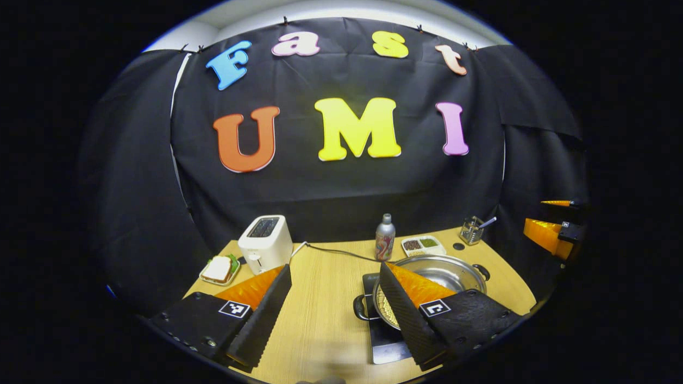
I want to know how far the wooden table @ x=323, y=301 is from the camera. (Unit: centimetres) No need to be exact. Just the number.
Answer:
38
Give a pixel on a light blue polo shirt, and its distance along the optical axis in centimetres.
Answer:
not found
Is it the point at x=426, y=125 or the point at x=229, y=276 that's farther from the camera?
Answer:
point at x=426, y=125
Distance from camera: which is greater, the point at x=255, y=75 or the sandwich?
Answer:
point at x=255, y=75
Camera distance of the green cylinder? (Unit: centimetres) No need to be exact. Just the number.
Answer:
green cylinder not found
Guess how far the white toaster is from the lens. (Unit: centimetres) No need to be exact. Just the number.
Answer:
43
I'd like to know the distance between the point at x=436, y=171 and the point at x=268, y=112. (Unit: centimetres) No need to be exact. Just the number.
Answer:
75
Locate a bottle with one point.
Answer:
x=384, y=237
